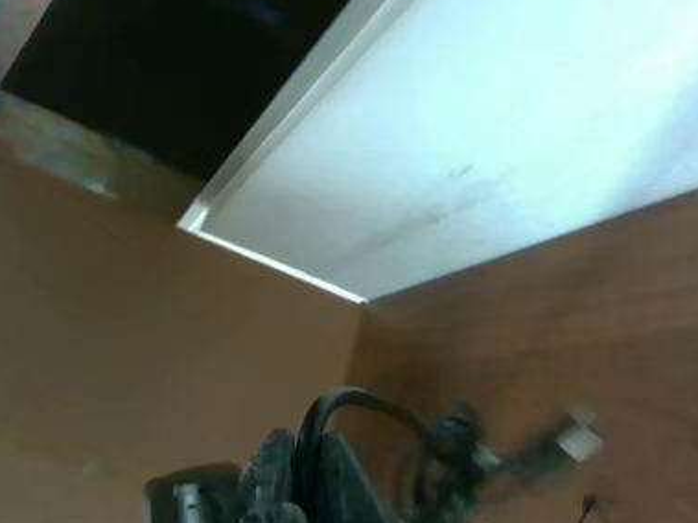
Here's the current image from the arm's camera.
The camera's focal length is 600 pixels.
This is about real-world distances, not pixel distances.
The Euclidean distance from pixel <124, 452> to pixel <269, 227> measures 43.1cm.
The Euclidean distance from pixel <210, 96> to pixel <74, 54> measures 23.8cm.
The Euclidean distance from pixel <216, 41> to pixel <164, 212> measures 31.3cm.
Pixel <269, 227> appears at a camera distance of 100.6cm.
Pixel <74, 54> has a depth from the camera of 97.6cm.
